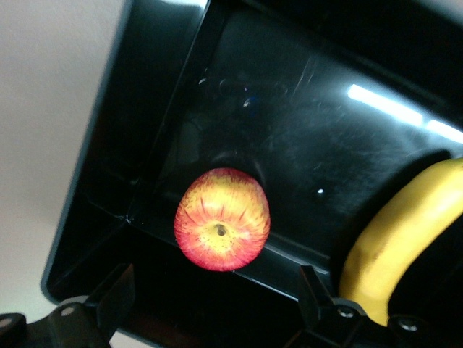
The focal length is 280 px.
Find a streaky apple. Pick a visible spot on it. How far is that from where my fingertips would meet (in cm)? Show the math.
Where the fingertips would meet: at (216, 283), depth ~ 16.4 cm
Streaky apple: at (222, 218), depth ~ 18.7 cm
Ahead = object depth - fingertip depth = 18.7 - 16.4 = 2.3 cm
Right of the fingertips ~ 0.3 cm
Down from the fingertips ~ -3.5 cm
Distance = sqrt(ahead**2 + right**2 + down**2) = sqrt(2.3**2 + 0.3**2 + (-3.5)**2) = 4.2 cm
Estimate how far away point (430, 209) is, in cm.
20.7
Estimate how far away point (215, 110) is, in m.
0.24
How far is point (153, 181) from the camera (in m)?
0.26
